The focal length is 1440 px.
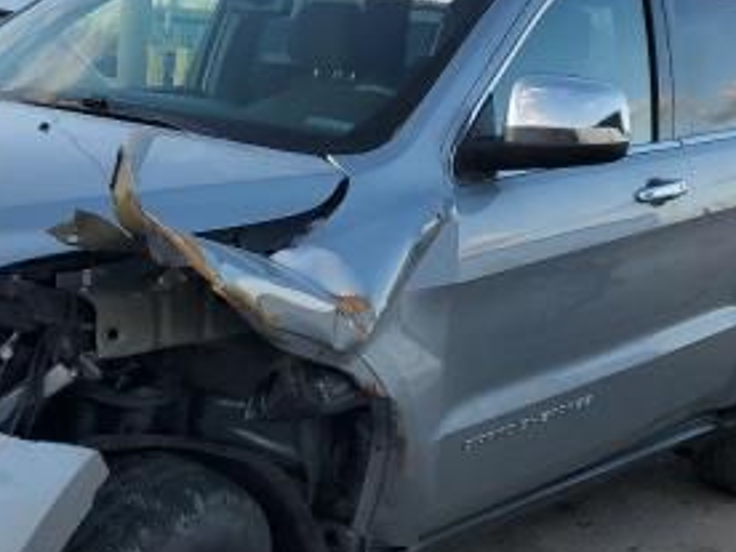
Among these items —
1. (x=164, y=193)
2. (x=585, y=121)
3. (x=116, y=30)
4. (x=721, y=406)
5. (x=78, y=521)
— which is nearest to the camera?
(x=78, y=521)

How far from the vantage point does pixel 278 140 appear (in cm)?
348

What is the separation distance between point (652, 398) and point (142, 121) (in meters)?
1.93

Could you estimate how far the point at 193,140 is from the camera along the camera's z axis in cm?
339

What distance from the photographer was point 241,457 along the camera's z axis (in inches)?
121

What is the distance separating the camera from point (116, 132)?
11.1 ft

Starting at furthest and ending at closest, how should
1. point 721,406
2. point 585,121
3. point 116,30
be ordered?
point 721,406, point 116,30, point 585,121

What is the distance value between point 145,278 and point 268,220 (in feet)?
1.15

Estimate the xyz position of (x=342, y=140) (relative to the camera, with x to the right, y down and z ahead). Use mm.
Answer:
(-64, -326, 3483)

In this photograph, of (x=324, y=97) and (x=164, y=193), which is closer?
(x=164, y=193)

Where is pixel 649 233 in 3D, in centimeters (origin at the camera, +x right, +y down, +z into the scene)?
(82, -12, 436)

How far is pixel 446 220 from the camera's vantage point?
3.49 metres

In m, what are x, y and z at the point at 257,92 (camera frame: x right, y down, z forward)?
(-0.29, -0.48, 3.76)

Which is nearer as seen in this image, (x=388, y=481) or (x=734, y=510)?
(x=388, y=481)

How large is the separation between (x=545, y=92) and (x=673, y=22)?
1398 mm

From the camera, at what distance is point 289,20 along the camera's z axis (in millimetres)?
3997

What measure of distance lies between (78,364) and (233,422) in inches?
23.8

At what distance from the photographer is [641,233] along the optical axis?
4.31 m

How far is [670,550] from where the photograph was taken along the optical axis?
5.19 m

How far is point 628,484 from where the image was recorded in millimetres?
5899

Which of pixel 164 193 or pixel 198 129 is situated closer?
pixel 164 193

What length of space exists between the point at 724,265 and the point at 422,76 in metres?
1.66

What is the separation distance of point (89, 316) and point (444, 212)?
1024 mm
